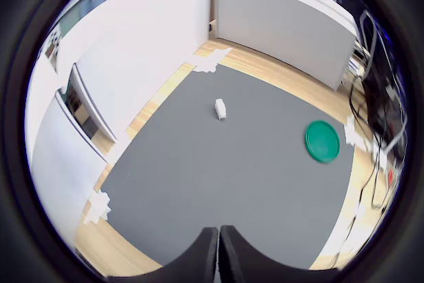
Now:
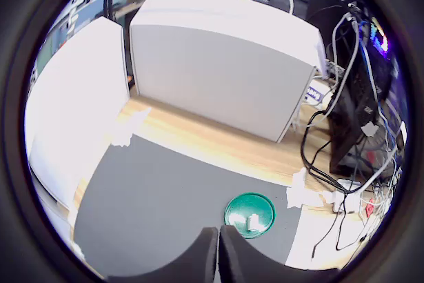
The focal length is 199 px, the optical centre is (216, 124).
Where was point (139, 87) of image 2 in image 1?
[219, 31]
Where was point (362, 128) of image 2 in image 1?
[386, 89]
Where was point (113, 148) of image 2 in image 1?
[195, 73]
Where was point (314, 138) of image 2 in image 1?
[356, 96]
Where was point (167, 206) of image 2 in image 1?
[255, 126]
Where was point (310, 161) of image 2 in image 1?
[356, 111]
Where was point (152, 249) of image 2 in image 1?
[235, 175]
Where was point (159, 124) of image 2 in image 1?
[242, 60]
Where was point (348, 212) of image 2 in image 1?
[380, 167]
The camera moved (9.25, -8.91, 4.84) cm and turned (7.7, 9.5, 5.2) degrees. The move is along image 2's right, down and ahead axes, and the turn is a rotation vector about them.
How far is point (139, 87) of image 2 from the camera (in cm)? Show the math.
Match in image 1: (219, 31)
Lens distortion: too large to triangulate
Depth ≈ 42.1 cm
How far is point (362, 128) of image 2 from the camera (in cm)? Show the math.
Match in image 1: (386, 89)
Lens distortion: too large to triangulate
Depth ≈ 23.4 cm
